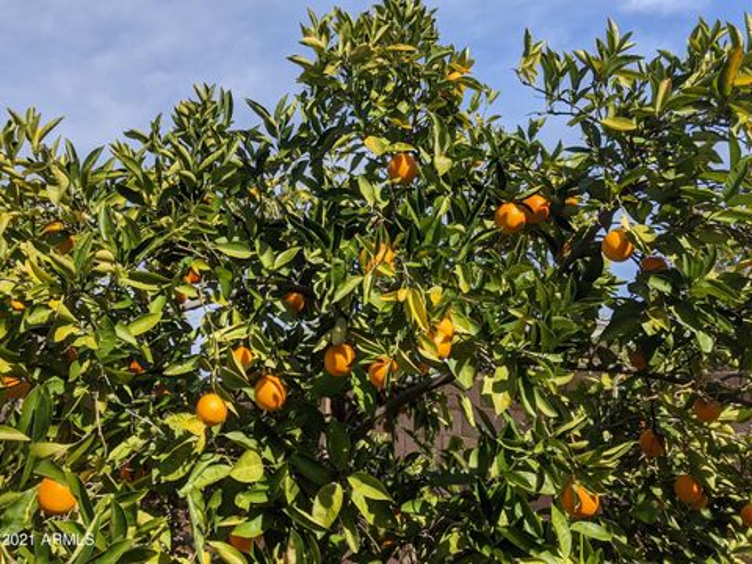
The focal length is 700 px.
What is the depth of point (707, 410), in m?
2.12
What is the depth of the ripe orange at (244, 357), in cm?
172.7
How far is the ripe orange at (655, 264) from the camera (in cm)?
182.2
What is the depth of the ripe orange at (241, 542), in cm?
169.2
